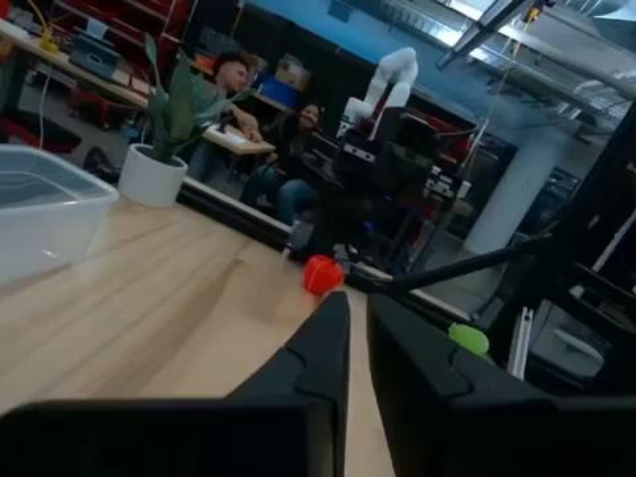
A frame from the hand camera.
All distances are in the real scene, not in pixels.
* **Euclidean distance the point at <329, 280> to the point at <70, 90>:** 374.8cm
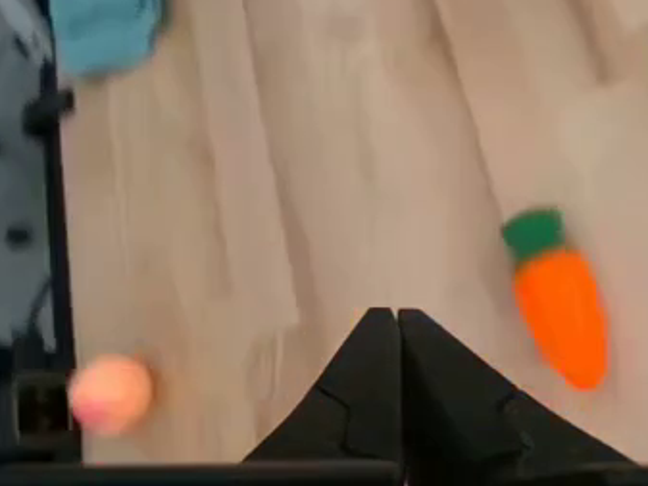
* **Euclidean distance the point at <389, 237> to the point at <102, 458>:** 26.1cm
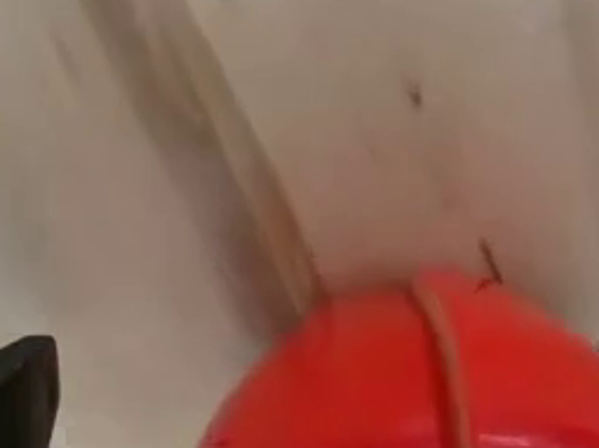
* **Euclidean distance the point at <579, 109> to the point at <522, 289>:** 2.9cm
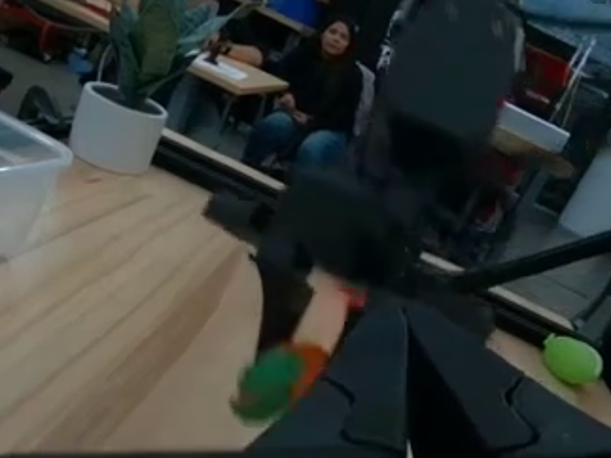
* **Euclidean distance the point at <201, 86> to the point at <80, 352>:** 208.5cm
